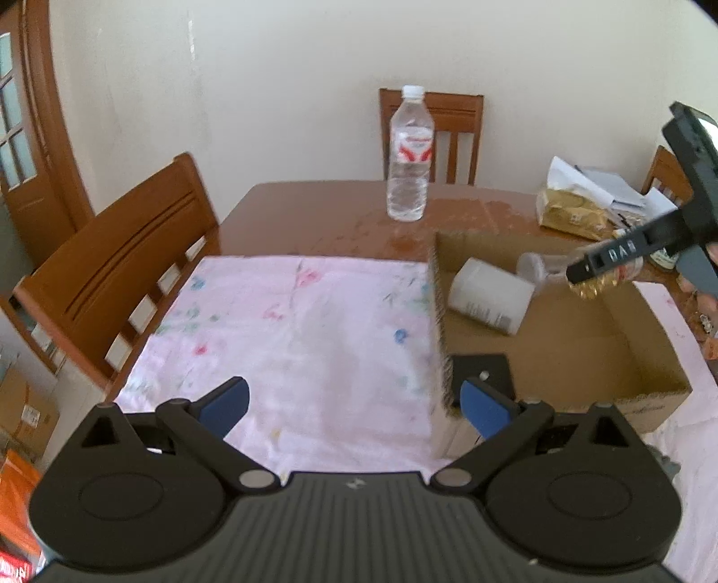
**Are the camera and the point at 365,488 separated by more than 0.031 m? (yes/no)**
yes

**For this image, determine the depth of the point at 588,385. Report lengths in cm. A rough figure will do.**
~27 cm

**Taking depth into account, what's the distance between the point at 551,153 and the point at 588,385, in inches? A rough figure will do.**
~49 in

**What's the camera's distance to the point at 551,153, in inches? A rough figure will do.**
~44 in

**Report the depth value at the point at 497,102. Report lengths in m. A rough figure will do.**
~1.03 m

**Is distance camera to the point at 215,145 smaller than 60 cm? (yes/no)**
no

